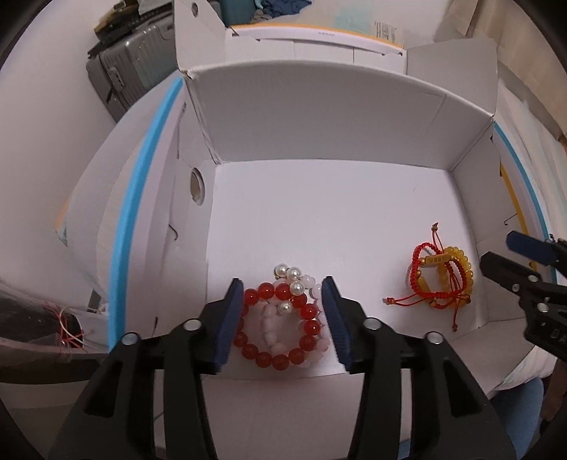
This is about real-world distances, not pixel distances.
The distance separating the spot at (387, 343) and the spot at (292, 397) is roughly 5in.
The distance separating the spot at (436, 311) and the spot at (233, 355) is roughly 8in.
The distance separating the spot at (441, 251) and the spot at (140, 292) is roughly 10in.
